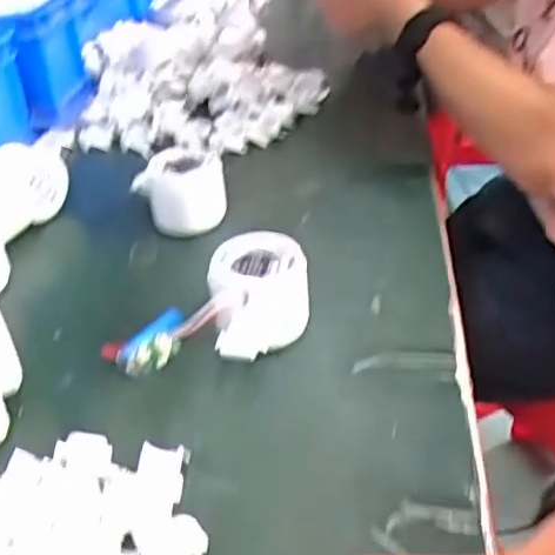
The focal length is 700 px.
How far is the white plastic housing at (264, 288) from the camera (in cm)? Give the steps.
Opposite edges: (255, 231), (255, 359)
Real size ≈ 7.9 cm
Size in pixels = 359 − 231 = 128 px
Distance = focal length × real size / size in pixels = 700 × 7.9 / 128 = 43.2 cm
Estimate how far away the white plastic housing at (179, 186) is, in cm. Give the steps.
Opposite edges: (131, 190), (226, 190)
Real size ≈ 7.6 cm
Size in pixels = 226 − 131 = 95 px
Distance = focal length × real size / size in pixels = 700 × 7.6 / 95 = 56.0 cm
